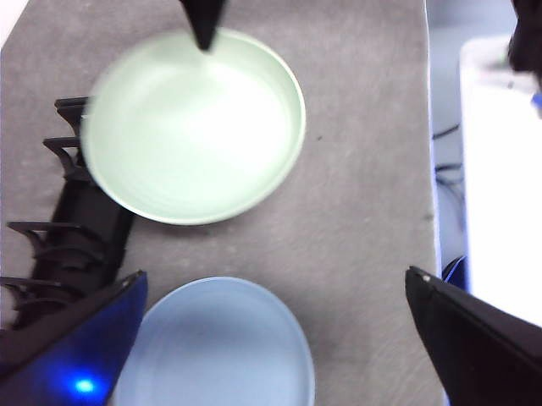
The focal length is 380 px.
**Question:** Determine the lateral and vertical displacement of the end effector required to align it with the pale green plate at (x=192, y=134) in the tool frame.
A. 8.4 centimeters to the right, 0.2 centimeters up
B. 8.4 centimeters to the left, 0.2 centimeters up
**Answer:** B. 8.4 centimeters to the left, 0.2 centimeters up

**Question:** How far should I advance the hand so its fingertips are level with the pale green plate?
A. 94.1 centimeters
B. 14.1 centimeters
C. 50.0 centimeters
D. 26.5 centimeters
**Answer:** D. 26.5 centimeters

